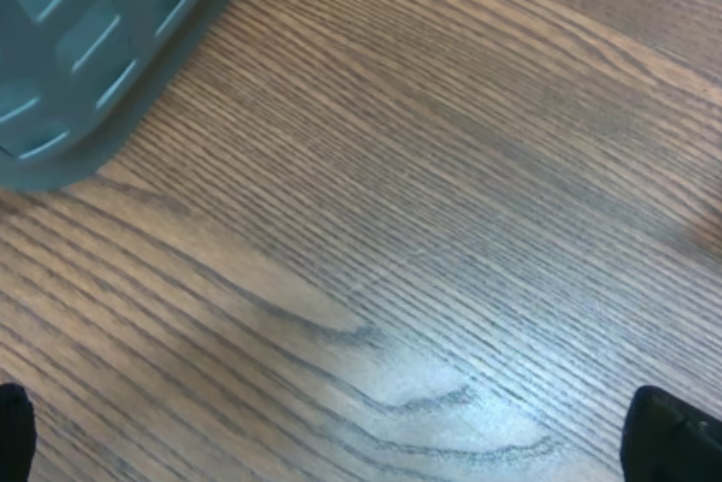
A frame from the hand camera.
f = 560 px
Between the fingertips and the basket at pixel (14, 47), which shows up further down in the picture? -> In the picture, the fingertips appear further down.
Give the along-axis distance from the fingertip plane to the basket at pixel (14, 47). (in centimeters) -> The fingertips would draw level with the basket after a forward move of 5.7 cm.
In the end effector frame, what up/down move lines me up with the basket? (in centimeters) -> Viewed through the wrist-mounted camera, the basket is displaced vertically from the gripper's boresight by 5.2 cm up.
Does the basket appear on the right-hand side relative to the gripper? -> No.
